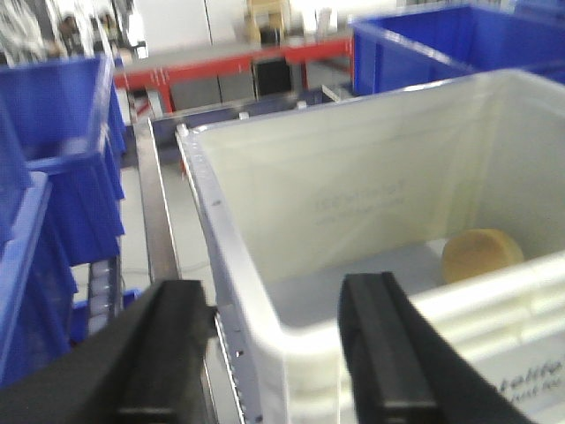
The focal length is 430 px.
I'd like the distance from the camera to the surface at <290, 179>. about 466 mm
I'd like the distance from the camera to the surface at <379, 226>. about 534 mm
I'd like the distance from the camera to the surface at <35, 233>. about 398 mm
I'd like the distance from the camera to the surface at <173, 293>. about 107 mm
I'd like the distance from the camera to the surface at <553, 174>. about 467 mm
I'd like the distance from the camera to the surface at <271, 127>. about 432 mm
